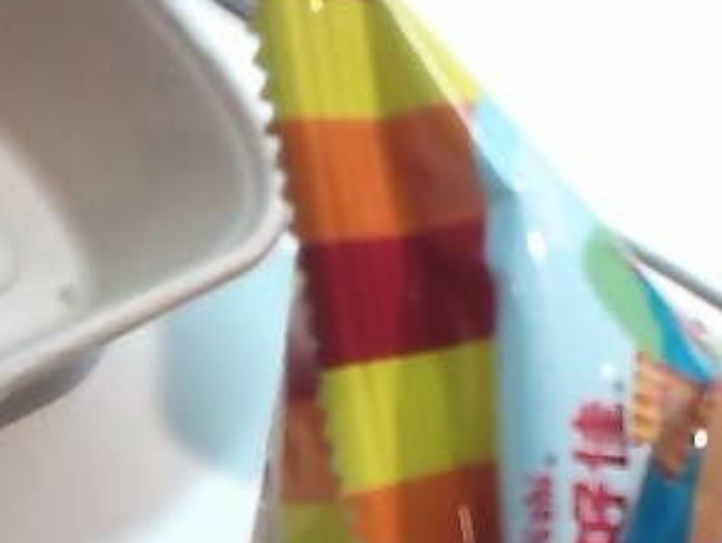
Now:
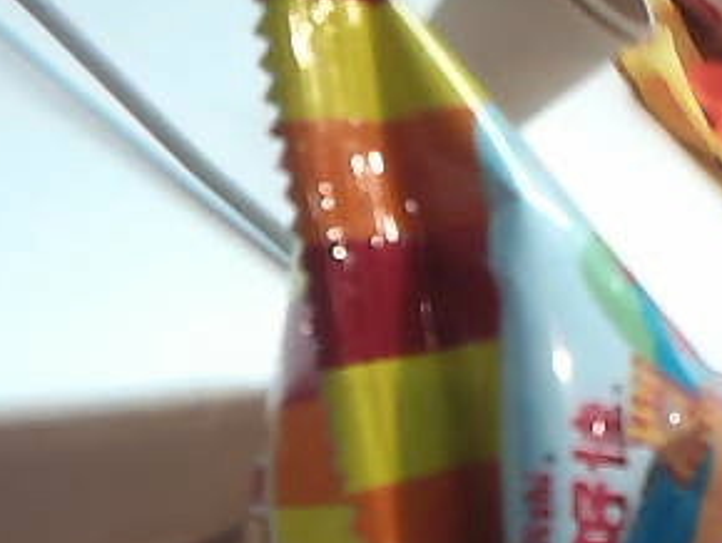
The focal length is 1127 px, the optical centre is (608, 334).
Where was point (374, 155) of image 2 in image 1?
moved
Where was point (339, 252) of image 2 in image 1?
moved
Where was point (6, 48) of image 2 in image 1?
out of view
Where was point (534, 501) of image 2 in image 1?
moved
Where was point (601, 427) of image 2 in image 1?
moved
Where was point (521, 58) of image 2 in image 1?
out of view
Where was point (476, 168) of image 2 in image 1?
moved
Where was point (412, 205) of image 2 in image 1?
moved
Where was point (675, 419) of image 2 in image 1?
moved
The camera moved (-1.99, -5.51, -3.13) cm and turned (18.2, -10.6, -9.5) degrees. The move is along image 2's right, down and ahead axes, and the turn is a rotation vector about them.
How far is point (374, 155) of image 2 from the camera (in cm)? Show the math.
Match in image 1: it moved, so can't triangulate
Depth by eye ≈ 10.5 cm
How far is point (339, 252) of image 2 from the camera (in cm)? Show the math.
Match in image 1: it moved, so can't triangulate
Depth by eye ≈ 10.2 cm
